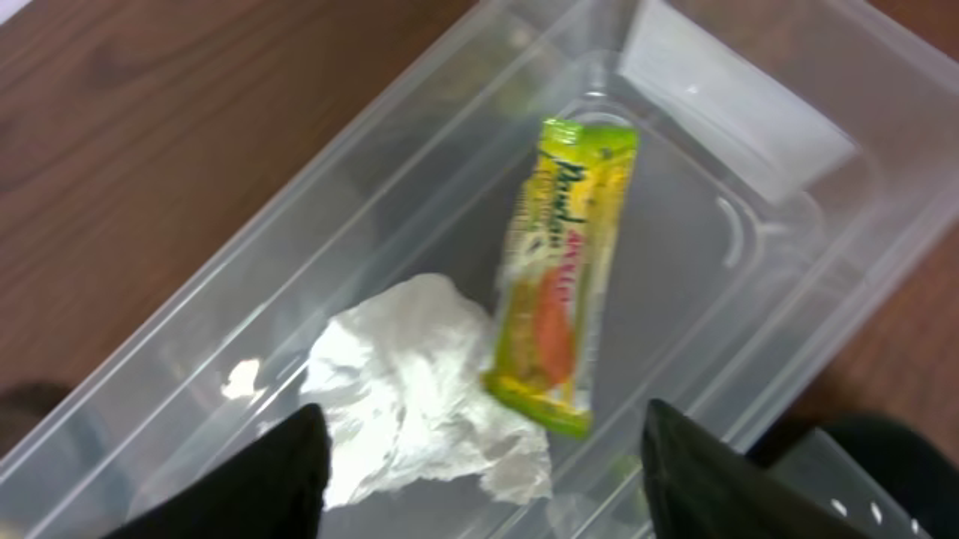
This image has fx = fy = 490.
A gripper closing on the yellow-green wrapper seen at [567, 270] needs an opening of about 4.4 cm.
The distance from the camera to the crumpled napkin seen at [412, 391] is 18.6 cm.
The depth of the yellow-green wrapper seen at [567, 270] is 19.9 cm.
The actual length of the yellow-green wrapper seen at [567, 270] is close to 13.1 cm.
